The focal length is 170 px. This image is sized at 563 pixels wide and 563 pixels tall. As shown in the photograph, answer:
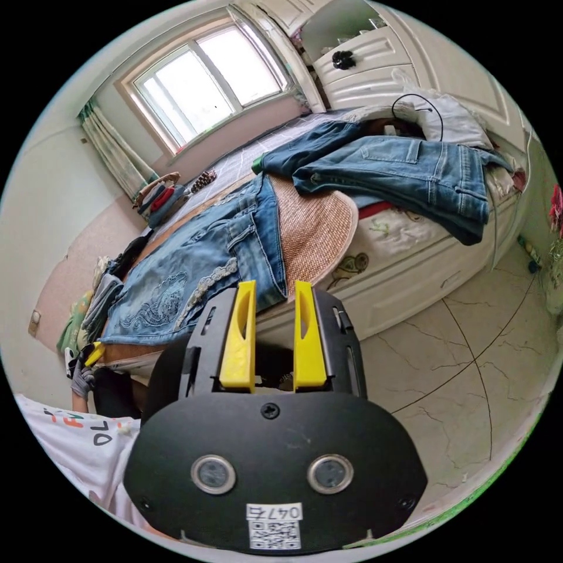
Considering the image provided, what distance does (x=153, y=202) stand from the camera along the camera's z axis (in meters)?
1.138

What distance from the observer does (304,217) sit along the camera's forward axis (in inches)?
15.60

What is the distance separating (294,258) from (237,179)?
3.237ft

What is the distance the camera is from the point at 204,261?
0.440 m

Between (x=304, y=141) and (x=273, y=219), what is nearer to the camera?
(x=273, y=219)

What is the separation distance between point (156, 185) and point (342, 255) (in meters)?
1.778

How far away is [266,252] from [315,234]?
0.380 ft

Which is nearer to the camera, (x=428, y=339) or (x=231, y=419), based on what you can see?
(x=231, y=419)

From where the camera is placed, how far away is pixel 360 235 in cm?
31.8

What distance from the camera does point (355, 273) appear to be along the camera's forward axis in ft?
0.995

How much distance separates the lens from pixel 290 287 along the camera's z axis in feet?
0.999

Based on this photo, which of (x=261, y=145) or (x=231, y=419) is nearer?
(x=231, y=419)

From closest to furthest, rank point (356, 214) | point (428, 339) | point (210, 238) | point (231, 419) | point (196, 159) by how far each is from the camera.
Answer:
point (231, 419)
point (356, 214)
point (210, 238)
point (428, 339)
point (196, 159)

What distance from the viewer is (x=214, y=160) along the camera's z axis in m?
2.366

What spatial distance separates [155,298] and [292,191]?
616 millimetres

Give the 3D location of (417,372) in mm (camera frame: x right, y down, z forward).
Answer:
(715, 448, 640)

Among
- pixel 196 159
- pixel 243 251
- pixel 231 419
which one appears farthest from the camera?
pixel 196 159

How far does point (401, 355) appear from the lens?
72.4cm

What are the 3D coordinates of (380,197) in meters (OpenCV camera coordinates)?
(0.236, -0.220, 0.327)

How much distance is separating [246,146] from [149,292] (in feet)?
9.257

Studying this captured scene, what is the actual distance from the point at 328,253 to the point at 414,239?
194mm

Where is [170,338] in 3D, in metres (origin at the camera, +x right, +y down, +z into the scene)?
(-0.296, 0.130, 0.362)

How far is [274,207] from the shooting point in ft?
1.499
